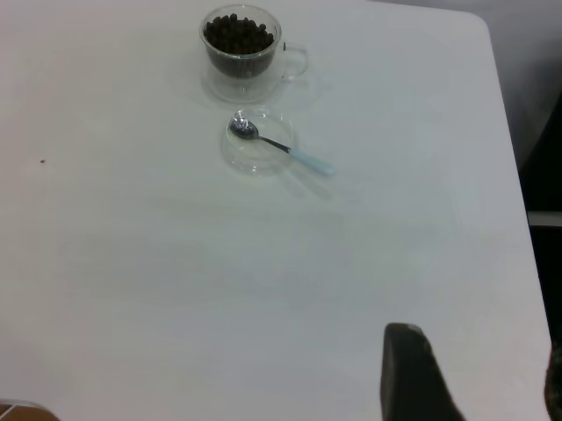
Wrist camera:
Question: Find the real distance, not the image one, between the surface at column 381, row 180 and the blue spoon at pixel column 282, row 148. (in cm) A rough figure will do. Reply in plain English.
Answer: Straight-line distance, the surface at column 381, row 180 to the blue spoon at pixel column 282, row 148: 11 cm.

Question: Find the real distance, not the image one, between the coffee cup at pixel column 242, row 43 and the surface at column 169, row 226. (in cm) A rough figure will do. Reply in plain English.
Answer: Straight-line distance, the coffee cup at pixel column 242, row 43 to the surface at column 169, row 226: 21 cm.

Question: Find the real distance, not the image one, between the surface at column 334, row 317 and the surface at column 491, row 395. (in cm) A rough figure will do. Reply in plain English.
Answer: Straight-line distance, the surface at column 334, row 317 to the surface at column 491, row 395: 15 cm.

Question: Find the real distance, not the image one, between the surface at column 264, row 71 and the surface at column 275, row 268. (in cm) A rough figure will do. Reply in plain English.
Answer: Straight-line distance, the surface at column 264, row 71 to the surface at column 275, row 268: 26 cm.

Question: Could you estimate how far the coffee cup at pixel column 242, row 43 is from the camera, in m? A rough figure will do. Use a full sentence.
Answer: The coffee cup at pixel column 242, row 43 lies at roughly 0.57 m from the camera.

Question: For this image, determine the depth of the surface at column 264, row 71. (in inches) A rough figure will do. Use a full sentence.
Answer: The surface at column 264, row 71 is at a depth of 25 in.

